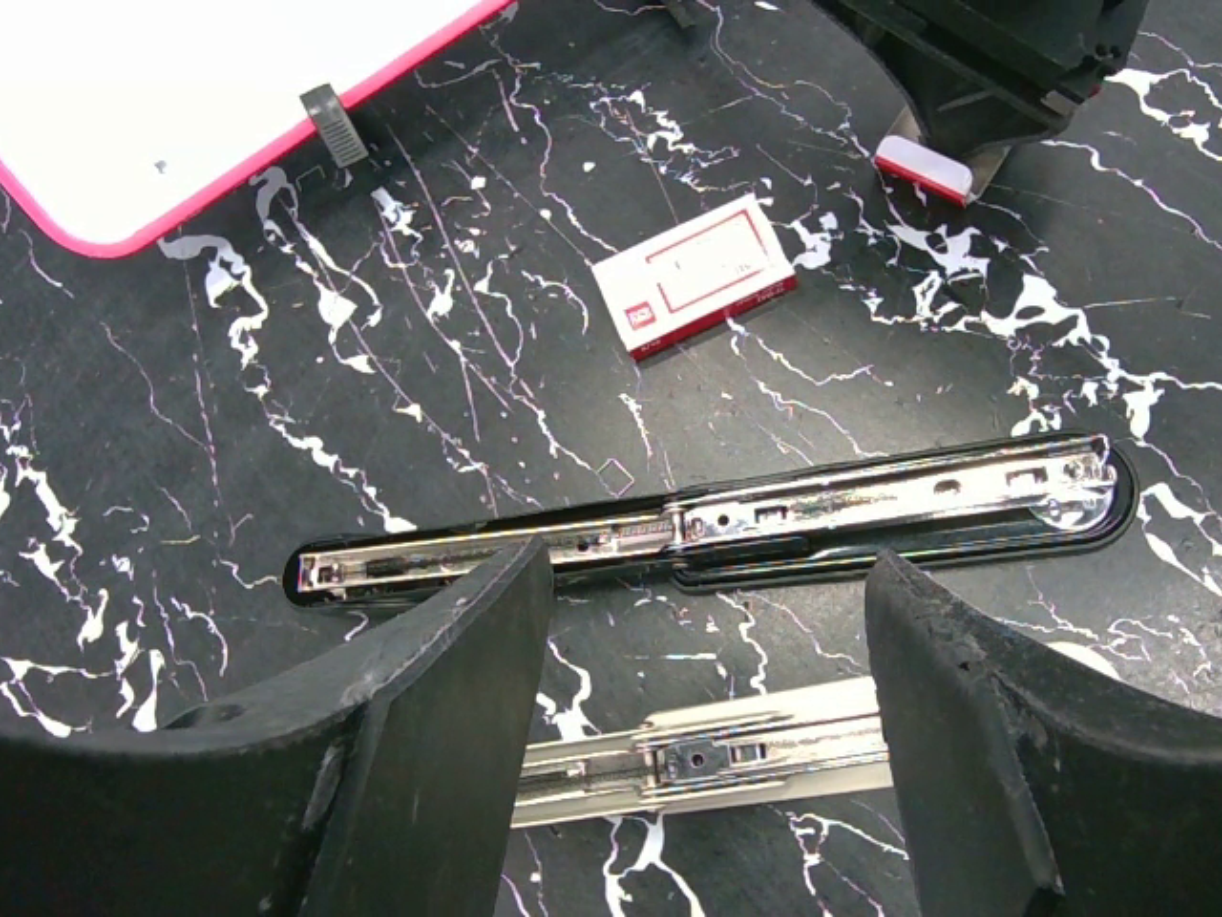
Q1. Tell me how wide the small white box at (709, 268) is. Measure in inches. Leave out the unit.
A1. 1.6

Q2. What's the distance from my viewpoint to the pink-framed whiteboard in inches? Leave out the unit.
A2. 12.2

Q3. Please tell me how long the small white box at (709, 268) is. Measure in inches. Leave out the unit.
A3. 2.7

